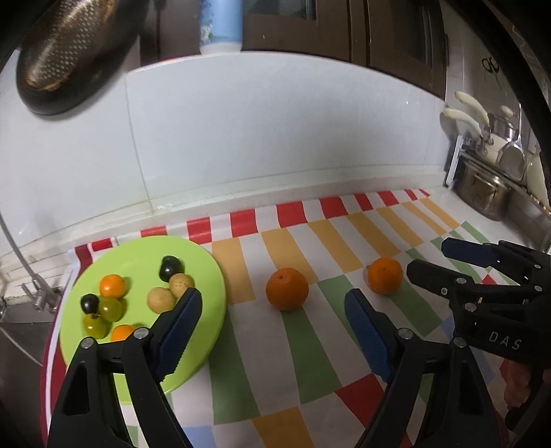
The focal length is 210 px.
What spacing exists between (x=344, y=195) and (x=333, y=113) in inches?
5.61

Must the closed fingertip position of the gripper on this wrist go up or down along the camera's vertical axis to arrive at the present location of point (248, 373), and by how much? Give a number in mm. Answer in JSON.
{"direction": "down", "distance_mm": 80}

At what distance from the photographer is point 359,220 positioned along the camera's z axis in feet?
1.051

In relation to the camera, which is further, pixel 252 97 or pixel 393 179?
pixel 393 179

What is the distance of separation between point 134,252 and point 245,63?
0.941ft

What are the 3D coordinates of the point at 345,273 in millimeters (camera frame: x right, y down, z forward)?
(84, 46, 233)

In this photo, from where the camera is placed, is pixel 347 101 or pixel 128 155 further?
pixel 347 101

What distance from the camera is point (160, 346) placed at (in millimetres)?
65

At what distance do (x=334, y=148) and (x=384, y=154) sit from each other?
125mm

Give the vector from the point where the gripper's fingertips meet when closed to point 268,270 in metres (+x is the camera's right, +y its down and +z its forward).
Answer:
(-0.006, 0.007, 0.111)

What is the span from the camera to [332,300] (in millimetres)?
205

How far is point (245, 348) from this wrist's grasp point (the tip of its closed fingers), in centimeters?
7.8

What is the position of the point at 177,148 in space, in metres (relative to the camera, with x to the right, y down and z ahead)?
(-0.124, -0.112, 0.239)

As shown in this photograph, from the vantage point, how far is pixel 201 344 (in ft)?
0.496

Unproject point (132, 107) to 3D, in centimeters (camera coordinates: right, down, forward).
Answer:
(-17.4, -15.6, 18.3)

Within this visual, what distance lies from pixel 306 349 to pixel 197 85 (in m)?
0.309

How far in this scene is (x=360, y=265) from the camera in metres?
0.243

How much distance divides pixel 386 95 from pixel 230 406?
47.5cm

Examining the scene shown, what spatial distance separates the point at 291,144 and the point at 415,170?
32.6 centimetres

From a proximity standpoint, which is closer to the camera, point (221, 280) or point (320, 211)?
point (221, 280)

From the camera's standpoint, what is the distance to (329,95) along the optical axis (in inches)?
10.15

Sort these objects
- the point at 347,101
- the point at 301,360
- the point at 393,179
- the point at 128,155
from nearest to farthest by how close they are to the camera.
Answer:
the point at 301,360 < the point at 128,155 < the point at 347,101 < the point at 393,179

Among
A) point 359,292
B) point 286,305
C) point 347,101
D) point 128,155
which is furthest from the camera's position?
point 347,101

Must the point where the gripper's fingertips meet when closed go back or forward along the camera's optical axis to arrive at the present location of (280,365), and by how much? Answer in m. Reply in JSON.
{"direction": "forward", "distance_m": 0.022}

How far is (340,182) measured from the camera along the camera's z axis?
33.9cm

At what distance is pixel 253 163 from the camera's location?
289 mm

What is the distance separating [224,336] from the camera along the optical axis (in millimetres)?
174
